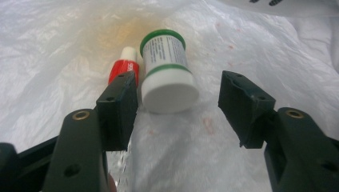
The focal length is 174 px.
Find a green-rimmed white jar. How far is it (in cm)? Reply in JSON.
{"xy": [168, 74], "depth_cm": 11.1}
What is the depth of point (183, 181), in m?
0.113
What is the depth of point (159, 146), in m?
0.122
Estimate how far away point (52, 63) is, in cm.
14.5
